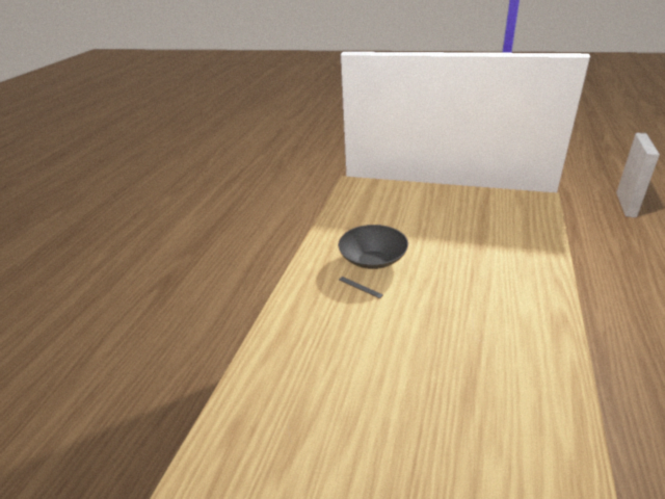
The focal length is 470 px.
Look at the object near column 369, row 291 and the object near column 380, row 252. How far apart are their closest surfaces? 28 mm.
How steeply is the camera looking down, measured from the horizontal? 35 deg.
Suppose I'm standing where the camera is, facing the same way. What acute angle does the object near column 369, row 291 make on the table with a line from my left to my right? 39 deg.
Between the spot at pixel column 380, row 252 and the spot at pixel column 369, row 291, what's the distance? 120 mm.
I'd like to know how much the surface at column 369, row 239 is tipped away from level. 41 deg.
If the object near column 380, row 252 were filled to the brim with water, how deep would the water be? 38 mm.
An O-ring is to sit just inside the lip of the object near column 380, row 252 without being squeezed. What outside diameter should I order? 128 mm.
